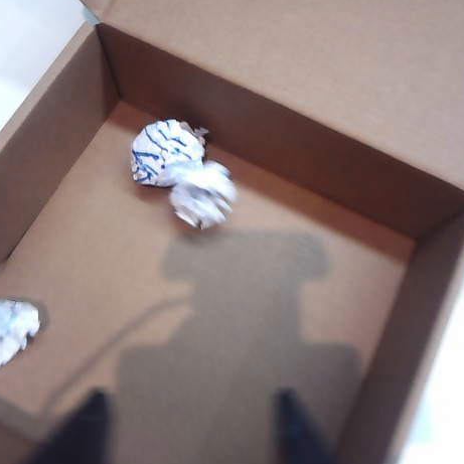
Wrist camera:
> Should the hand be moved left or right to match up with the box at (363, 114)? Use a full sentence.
Horizontally, the box at (363, 114) is offset from the gripper to the right.
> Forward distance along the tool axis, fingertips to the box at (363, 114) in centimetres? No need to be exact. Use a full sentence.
Measured along the approach axis, the fingertips are short of the box at (363, 114) by 15 cm.
